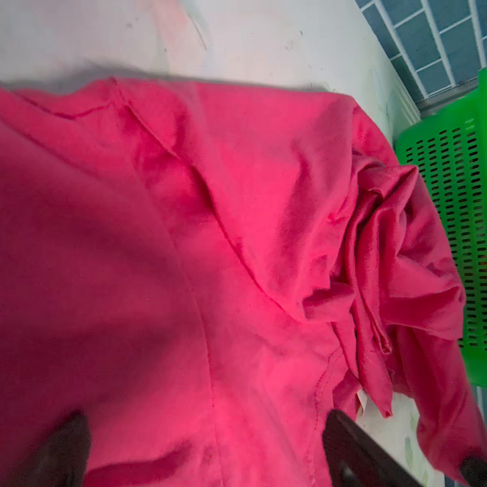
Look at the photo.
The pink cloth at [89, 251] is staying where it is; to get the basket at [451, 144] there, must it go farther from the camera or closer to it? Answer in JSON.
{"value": "closer"}
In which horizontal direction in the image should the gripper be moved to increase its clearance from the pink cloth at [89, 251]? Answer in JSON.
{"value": "right"}
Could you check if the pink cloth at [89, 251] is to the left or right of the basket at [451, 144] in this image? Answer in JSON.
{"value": "left"}
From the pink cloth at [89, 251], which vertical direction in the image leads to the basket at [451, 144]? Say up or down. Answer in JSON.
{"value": "up"}
